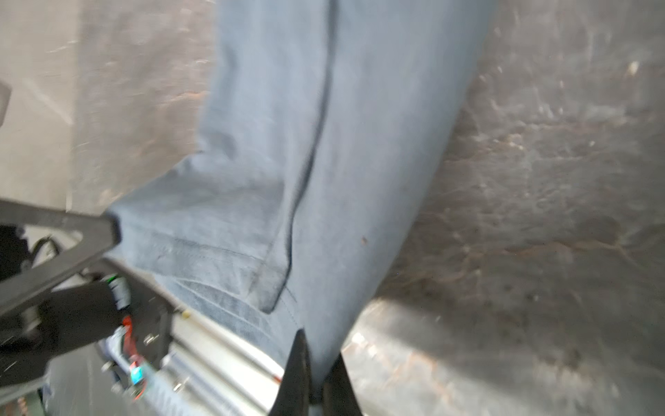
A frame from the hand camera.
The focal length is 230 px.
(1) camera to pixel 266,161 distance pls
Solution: That's 161 millimeters.
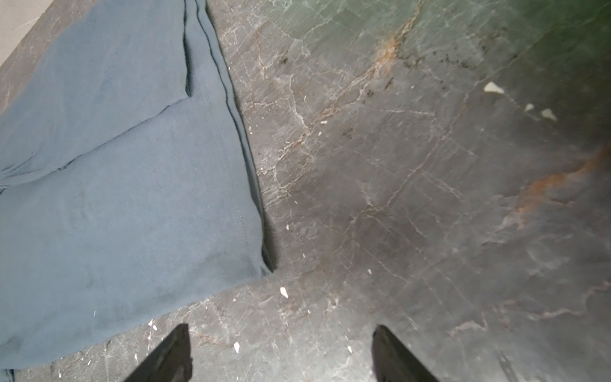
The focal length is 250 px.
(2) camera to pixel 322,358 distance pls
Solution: That's 142 millimeters.
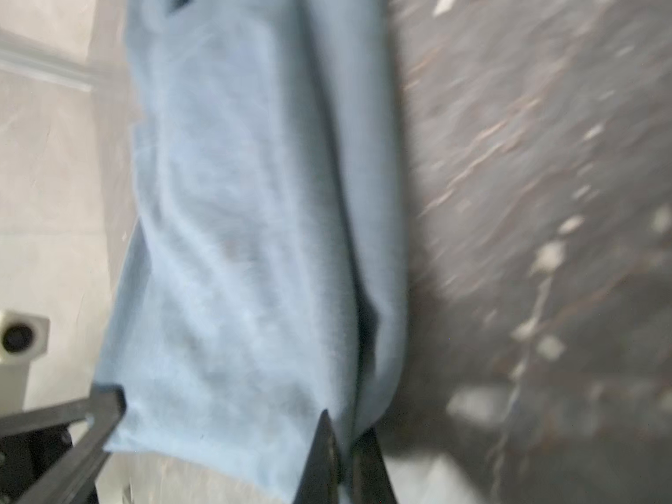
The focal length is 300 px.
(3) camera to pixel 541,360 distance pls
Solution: That's 69 millimeters.
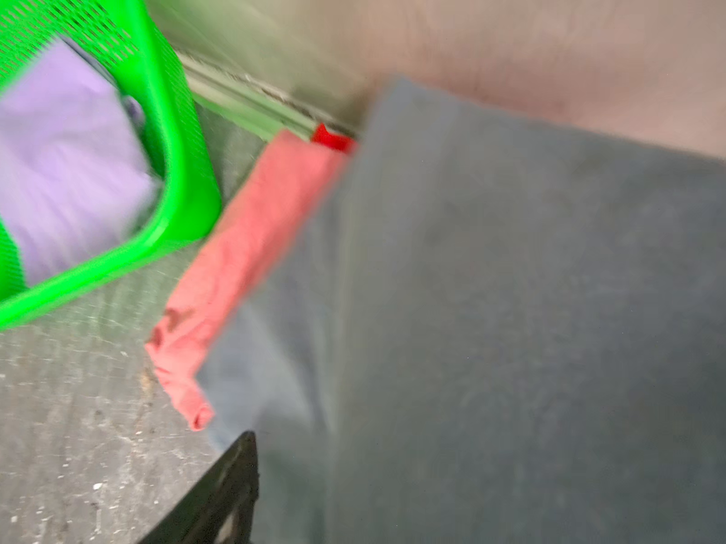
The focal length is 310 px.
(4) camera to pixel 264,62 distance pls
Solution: That's 279 millimeters.
